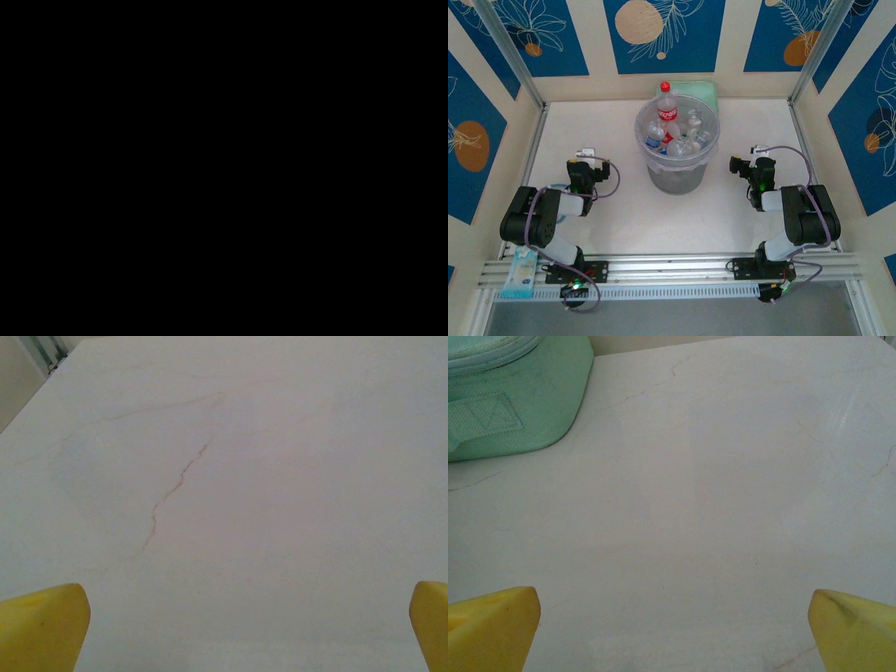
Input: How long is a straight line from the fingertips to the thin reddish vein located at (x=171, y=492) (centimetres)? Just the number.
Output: 13.7
